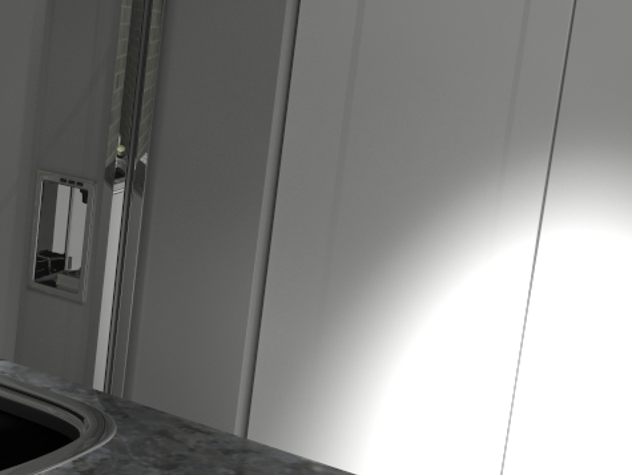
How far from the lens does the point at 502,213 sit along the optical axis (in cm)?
258

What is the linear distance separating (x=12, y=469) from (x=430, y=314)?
1.34 m

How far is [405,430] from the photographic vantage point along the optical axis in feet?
9.02

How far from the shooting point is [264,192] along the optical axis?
2.84 meters

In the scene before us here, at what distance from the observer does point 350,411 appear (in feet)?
9.25

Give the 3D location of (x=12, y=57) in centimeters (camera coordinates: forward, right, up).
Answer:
(326, -84, 50)

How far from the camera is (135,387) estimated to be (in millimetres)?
3092

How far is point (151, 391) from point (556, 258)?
1.14m

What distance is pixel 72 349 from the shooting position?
126 inches

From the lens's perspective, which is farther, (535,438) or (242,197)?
(242,197)

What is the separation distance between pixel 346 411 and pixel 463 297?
42 cm

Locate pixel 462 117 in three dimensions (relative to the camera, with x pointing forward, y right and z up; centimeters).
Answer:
(261, 33, 27)

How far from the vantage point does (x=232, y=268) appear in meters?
2.91

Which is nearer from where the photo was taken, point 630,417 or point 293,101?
point 630,417

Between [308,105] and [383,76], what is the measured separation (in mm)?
213

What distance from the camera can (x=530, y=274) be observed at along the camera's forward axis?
101 inches

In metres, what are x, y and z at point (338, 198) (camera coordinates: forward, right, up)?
(2.79, 0.05, 0.09)

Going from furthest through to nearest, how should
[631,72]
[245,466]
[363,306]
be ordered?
[363,306], [631,72], [245,466]

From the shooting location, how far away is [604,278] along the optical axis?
8.14 ft

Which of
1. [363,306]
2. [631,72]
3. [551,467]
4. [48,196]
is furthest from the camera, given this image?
[48,196]

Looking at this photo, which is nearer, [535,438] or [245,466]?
[245,466]

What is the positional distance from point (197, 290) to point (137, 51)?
2.04ft

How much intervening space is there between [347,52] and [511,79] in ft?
1.35
